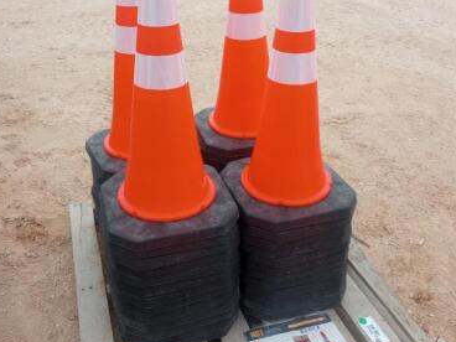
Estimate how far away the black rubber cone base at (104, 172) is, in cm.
238.7
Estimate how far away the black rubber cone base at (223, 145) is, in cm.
240.4
